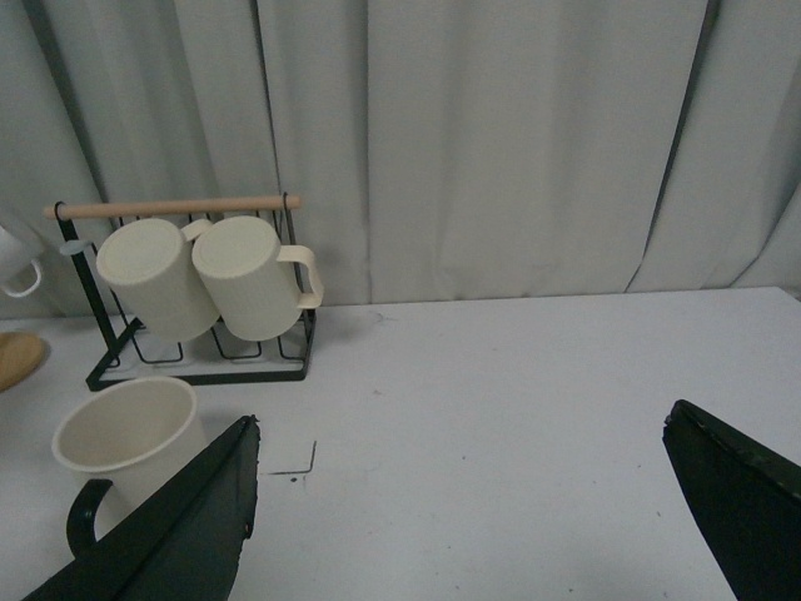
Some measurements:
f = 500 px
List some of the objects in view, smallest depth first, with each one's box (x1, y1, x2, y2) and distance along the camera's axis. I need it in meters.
1. white cup: [51, 377, 208, 530]; 0.400 m
2. white cup: [191, 217, 324, 341]; 0.420 m
3. white cup: [96, 219, 219, 342]; 0.421 m
4. white cup: [0, 225, 43, 298]; 0.489 m
5. gray curtain: [0, 0, 801, 317]; 0.517 m
6. black metal mug rack: [45, 194, 317, 391]; 0.535 m
7. round wooden coaster: [0, 332, 45, 392]; 0.556 m

